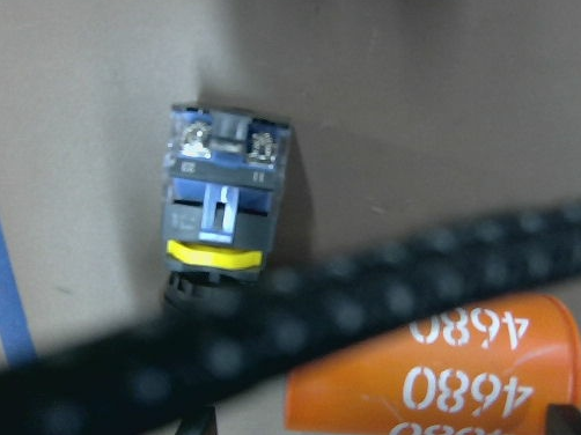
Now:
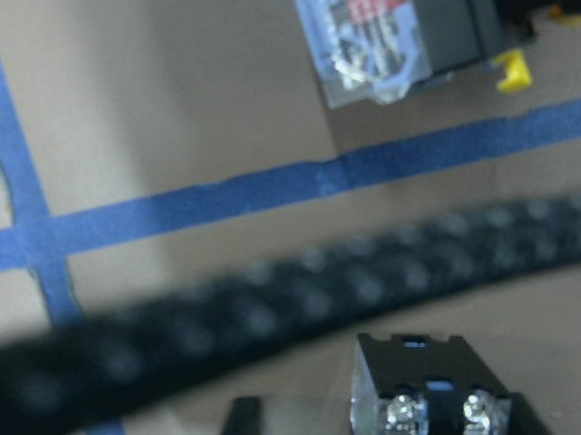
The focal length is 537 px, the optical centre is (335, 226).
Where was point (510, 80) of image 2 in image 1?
out of view
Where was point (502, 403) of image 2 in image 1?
[283, 134]
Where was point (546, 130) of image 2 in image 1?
out of view
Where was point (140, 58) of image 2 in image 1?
out of view
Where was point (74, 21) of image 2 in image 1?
out of view
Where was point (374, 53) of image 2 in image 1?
out of view
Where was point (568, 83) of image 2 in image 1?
out of view
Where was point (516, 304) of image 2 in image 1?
[346, 99]
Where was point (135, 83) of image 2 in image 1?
out of view
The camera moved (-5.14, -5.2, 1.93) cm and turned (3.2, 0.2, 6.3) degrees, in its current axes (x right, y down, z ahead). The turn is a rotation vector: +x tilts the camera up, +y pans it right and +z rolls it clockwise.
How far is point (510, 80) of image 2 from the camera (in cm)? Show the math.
In image 1: out of view, so can't triangulate
Estimated depth ≈ 10.1 cm
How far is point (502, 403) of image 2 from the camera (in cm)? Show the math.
In image 1: (283, 134)
Lens distortion: small
Corrected for the turn = (283, 134) rotated by (-3.2, -0.2, -6.3) degrees = (273, 171)
Parallax in y = 171 - 403 = -232 px
Pixels from centre = 171 - 226 = -55 px
Depth = (focal length * move down - pixels from centre * move ahead) / parallax = (537 * (-5.2) - (-55) * 1.93) / (-232) = (-2792.4 - (-106.15)) / (-232) = -2686.25 / (-232) = 11.6 cm
